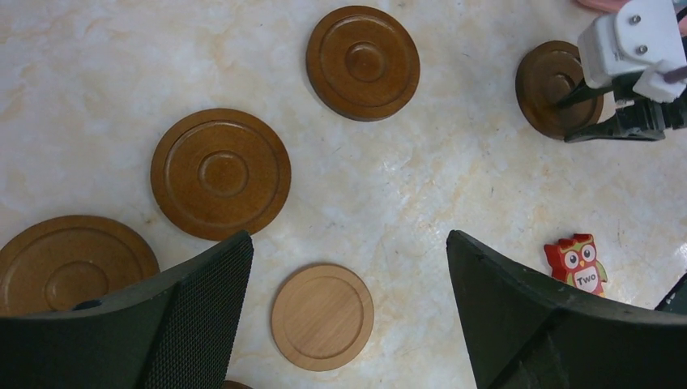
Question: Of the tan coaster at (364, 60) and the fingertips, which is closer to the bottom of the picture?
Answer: The fingertips.

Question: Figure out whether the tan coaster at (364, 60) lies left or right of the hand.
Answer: Right.

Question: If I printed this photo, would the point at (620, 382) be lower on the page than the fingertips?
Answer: Yes.

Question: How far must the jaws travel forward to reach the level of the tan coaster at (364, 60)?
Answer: 228 mm.

